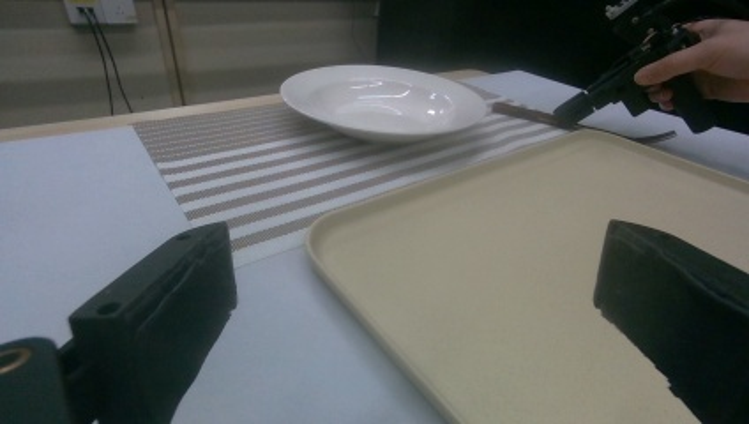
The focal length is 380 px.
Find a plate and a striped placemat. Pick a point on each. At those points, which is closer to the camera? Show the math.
Plate: pixel (391, 105), depth: about 45.5 cm
Striped placemat: pixel (260, 170), depth: about 31.6 cm
Comparison: 31.6 < 45.5
Answer: striped placemat
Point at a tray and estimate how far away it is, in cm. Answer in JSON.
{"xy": [456, 260], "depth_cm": 24.0}
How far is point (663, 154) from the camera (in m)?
0.384
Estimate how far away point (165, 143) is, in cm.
34.1
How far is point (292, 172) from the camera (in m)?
0.316
